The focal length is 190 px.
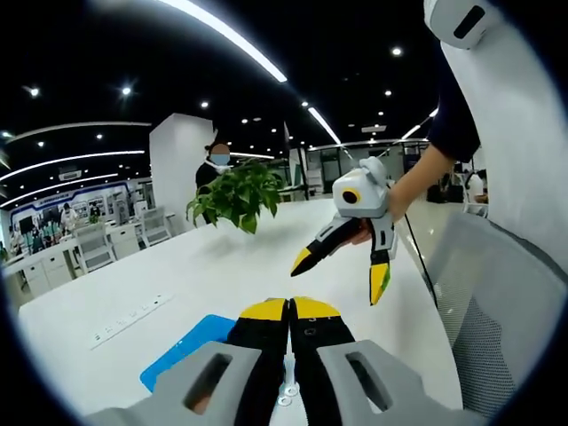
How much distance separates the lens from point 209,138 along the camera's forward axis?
11.264 feet

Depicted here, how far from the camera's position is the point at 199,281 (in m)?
0.458

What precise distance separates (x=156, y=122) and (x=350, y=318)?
4.510 m

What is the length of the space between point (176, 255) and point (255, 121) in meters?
4.376

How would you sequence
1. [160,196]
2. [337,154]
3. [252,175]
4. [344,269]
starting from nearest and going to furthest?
[344,269] → [252,175] → [160,196] → [337,154]

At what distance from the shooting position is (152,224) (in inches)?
87.51

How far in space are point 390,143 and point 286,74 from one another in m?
4.453

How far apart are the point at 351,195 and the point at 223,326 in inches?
10.69

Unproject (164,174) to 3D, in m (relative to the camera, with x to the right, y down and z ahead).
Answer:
(-2.279, -0.726, 2.878)

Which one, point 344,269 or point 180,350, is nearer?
point 180,350

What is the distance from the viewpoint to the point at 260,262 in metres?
0.565

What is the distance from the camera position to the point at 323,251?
289 mm

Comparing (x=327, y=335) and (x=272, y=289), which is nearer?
(x=327, y=335)

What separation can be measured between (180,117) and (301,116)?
298.8cm

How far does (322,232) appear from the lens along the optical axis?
0.304 m

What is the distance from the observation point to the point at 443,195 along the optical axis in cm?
375.0

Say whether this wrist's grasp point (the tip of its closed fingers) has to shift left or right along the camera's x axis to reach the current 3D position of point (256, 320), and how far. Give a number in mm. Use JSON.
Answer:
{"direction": "left", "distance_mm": 19}

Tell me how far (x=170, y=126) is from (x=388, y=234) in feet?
12.244

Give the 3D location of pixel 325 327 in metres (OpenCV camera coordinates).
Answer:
(0.016, 0.050, 0.070)

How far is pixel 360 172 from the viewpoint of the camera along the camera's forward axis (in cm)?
25.3

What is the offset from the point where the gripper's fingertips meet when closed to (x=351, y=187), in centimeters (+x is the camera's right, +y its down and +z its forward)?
(8.3, -9.4, 12.8)

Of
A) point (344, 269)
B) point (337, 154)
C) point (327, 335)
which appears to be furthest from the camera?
point (337, 154)

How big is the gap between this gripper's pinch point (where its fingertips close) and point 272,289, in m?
0.310

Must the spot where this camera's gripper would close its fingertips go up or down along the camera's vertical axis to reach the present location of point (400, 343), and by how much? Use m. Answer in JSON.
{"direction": "down", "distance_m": 0.128}

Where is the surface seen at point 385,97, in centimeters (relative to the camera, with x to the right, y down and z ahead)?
(239.0, -284.2, 346.5)

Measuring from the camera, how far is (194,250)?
2.410 feet

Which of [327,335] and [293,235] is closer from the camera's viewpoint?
[327,335]
